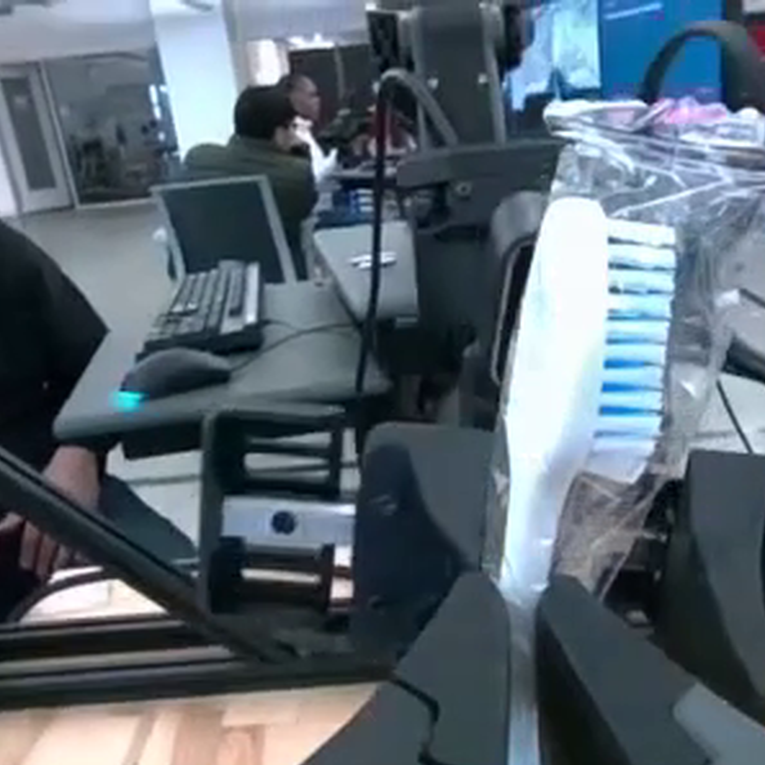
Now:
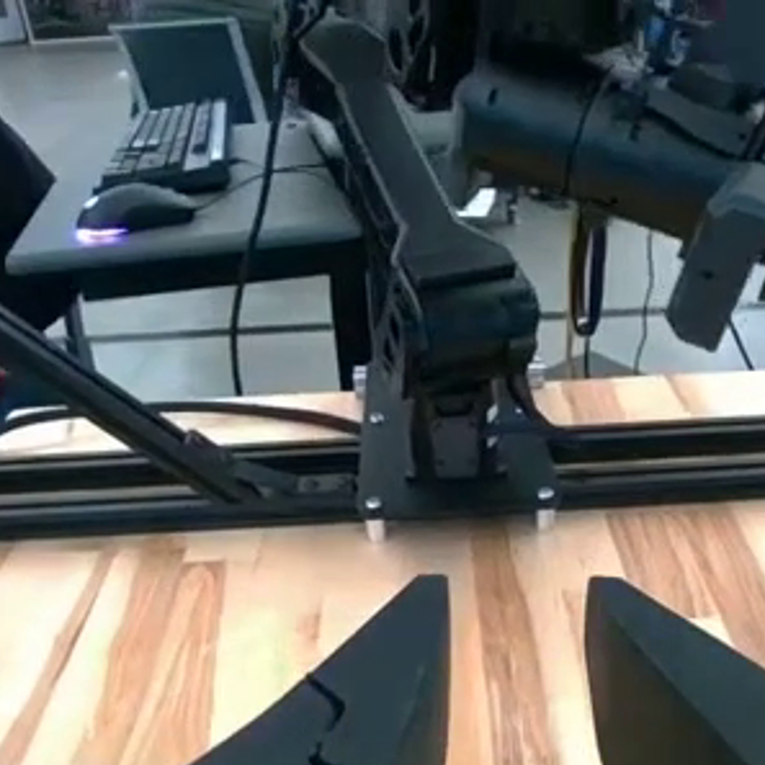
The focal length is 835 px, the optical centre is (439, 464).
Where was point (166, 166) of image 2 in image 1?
[204, 330]
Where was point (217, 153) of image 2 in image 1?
[251, 316]
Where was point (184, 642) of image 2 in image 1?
out of view
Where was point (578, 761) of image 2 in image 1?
out of view
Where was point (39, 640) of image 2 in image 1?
out of view
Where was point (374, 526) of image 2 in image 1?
hidden
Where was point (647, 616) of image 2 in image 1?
on the gripper
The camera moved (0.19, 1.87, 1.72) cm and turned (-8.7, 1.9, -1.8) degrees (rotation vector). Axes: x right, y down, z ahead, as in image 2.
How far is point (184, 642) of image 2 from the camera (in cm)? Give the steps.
Same point in image 1: out of view, so can't triangulate
Depth by eye ≈ 45.3 cm
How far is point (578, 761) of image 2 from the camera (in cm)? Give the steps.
Same point in image 1: out of view, so can't triangulate
Depth by eye ≈ 37.9 cm
